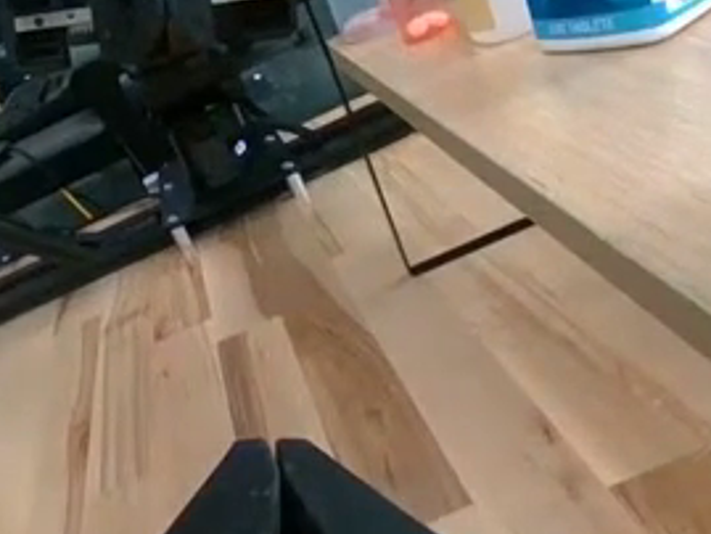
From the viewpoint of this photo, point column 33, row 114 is 1214 mm away.
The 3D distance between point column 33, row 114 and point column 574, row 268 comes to 966 mm.
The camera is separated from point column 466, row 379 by 419 mm.
